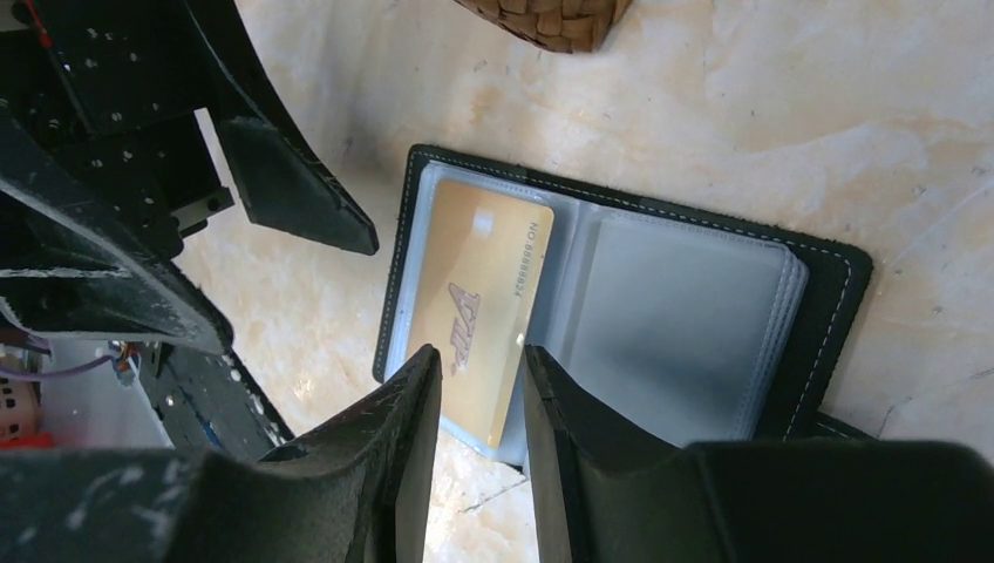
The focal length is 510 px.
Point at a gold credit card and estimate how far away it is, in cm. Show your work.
Position in the image: (488, 229)
Opposite edges: (444, 415), (497, 194)
Size in the image = sqrt((497 - 444)**2 + (415 - 194)**2) = 227 px
Physical size ~ 8.4 cm
Distance = focal length * physical size / size in the image = 510 * 8.4 / 227 = 18.9 cm
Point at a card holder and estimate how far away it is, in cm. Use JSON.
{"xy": [781, 278], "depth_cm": 12.1}
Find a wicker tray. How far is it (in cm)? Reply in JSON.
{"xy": [560, 24], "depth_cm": 14.1}
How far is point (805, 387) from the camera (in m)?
0.12
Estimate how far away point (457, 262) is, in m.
0.18
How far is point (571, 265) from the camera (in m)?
0.16
